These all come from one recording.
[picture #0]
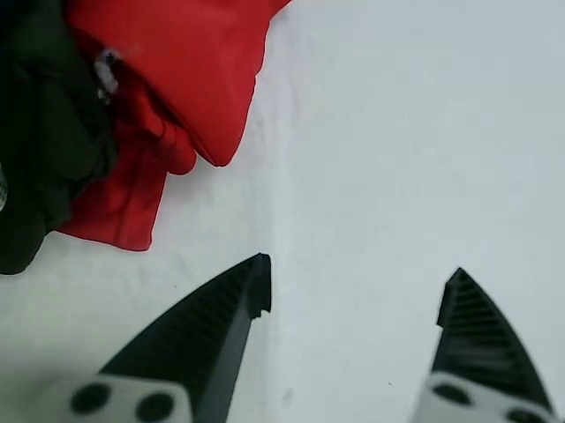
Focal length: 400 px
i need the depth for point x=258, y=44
19.0 centimeters
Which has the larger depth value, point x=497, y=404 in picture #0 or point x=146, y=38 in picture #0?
point x=146, y=38 in picture #0
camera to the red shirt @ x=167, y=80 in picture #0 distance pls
14.4 centimeters
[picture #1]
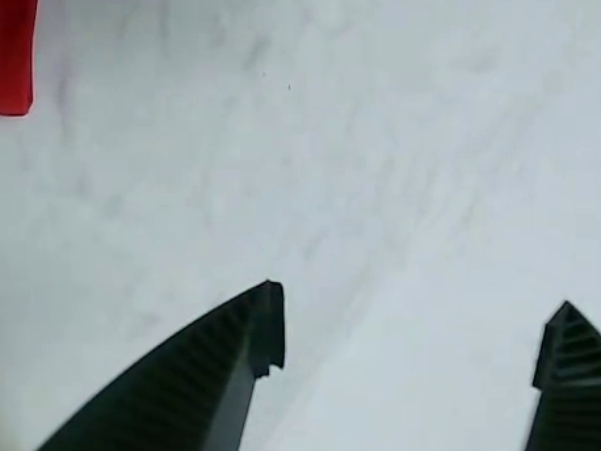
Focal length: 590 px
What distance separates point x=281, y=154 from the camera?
22.7 centimeters
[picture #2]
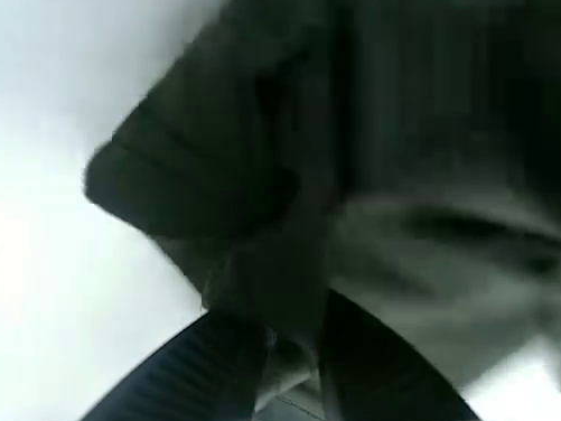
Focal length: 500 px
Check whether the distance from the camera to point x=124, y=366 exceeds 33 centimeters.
no
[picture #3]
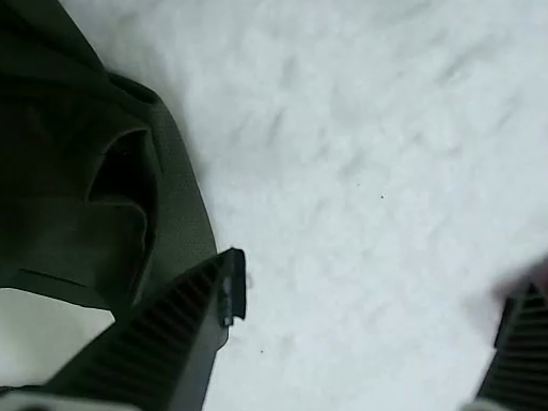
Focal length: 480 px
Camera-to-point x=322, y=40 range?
16.1 centimeters
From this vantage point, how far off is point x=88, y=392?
8.2 centimeters
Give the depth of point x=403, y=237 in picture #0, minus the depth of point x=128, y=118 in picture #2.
10.5 centimeters
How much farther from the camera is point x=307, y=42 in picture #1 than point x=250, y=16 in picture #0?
4.7 centimeters
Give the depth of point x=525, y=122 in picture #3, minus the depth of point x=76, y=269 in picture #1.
-4.3 centimeters
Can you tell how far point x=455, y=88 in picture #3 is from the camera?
16.7 centimeters
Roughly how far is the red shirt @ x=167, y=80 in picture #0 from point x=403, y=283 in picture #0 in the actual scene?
18.0 centimeters
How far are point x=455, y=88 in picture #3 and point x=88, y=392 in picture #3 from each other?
14.6 centimeters
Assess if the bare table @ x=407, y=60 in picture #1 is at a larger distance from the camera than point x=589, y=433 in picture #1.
yes
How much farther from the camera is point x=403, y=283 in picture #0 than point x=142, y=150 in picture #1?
3.4 centimeters
